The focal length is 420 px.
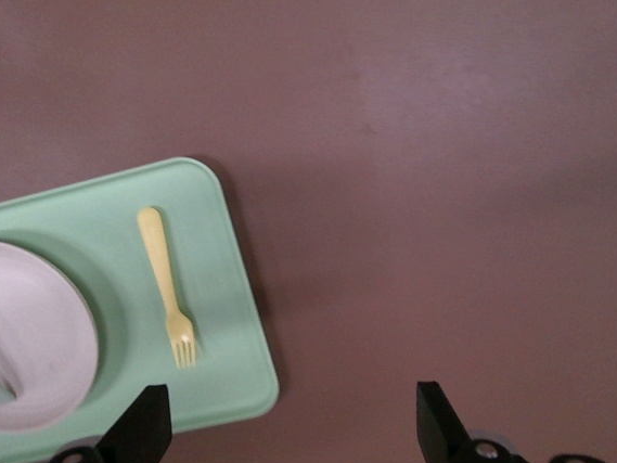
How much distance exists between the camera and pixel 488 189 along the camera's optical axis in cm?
37.3

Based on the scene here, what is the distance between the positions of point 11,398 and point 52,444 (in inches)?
2.56

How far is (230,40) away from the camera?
0.36 m

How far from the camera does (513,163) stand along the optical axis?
0.37 metres

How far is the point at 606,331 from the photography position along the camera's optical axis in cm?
39.4

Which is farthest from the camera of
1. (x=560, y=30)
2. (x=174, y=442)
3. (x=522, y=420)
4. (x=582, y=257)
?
(x=174, y=442)

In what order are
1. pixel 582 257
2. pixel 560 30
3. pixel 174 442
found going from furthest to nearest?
1. pixel 174 442
2. pixel 582 257
3. pixel 560 30

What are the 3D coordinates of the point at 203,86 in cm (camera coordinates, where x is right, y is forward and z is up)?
(-9.2, 36.9, 12.7)

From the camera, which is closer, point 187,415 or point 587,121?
point 587,121

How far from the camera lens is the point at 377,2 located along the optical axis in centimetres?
34.7

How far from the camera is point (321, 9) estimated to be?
35.1cm

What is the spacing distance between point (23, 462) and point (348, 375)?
36.5 centimetres

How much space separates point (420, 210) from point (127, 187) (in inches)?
10.58

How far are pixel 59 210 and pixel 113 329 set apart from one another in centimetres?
12.4

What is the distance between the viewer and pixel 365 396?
42.2 centimetres

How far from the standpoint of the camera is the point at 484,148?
1.200 ft

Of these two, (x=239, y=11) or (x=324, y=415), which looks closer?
(x=239, y=11)

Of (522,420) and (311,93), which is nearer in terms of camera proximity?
(311,93)

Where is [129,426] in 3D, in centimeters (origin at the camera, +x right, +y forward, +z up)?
(-5.1, 12.0, -5.6)

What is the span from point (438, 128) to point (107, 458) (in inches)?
13.35

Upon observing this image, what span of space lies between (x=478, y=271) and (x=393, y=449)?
0.21m

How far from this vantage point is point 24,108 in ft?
1.25

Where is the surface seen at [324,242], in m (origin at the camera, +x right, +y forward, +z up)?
(0.015, 0.392, -0.010)
